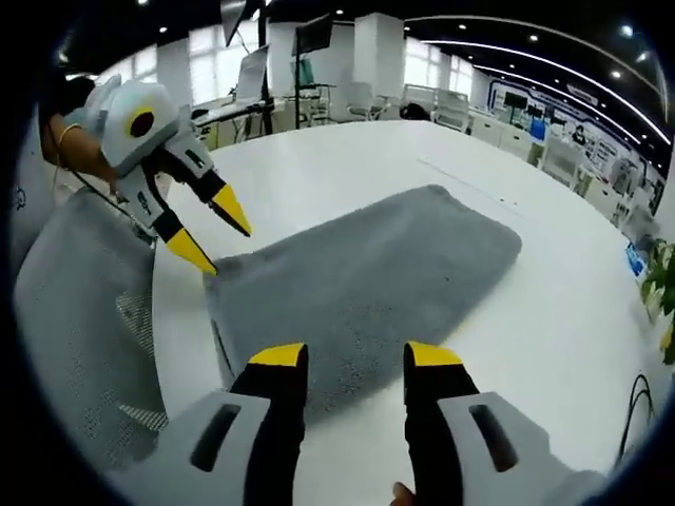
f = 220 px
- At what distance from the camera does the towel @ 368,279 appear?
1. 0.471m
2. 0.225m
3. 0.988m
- 2
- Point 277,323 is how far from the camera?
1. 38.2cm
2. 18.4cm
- 2
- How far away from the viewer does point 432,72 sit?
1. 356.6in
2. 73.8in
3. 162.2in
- 3
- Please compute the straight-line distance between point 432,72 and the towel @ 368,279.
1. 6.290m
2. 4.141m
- 1
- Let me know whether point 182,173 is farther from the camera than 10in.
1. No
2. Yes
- 1
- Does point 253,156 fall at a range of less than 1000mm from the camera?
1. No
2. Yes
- 2
